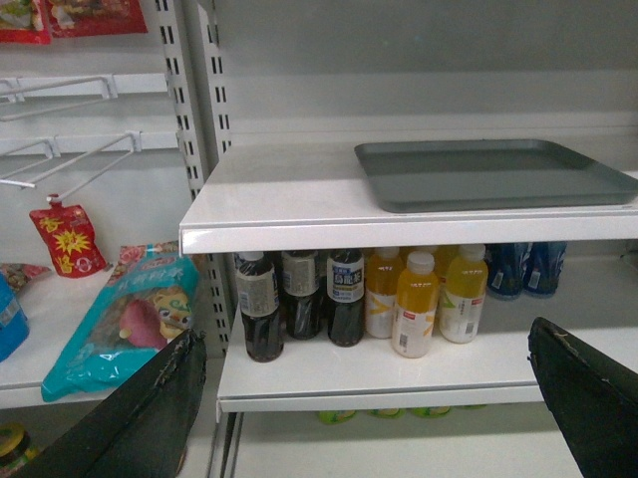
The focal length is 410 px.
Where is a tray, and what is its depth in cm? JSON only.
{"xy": [424, 176], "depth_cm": 58.2}
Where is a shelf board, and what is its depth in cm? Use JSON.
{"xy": [488, 360], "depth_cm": 67.5}
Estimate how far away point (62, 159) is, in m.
0.748
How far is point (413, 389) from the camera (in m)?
0.634
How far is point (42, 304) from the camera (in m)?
0.754
